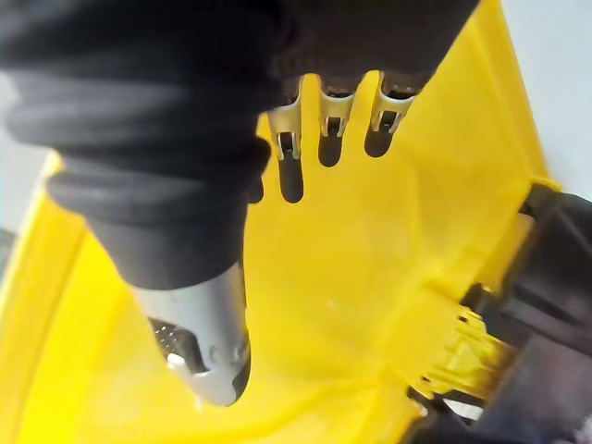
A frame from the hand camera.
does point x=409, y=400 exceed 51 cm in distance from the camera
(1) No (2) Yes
(1)
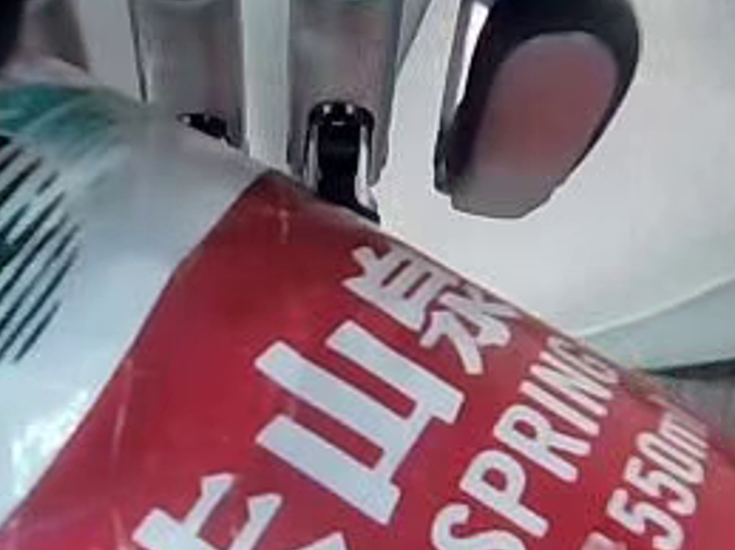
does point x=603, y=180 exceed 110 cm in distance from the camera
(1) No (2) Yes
(1)
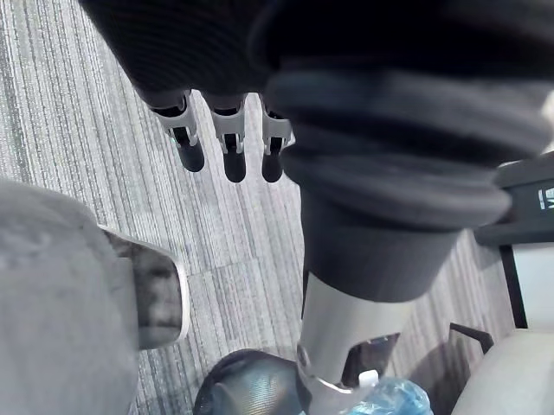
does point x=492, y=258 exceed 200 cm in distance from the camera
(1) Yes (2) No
(2)
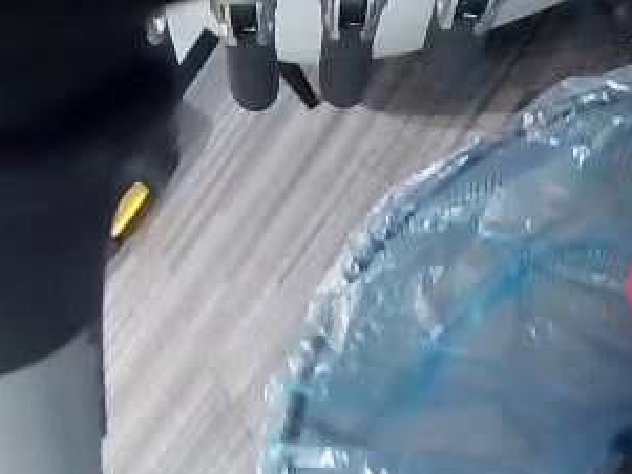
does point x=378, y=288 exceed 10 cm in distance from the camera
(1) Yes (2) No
(1)
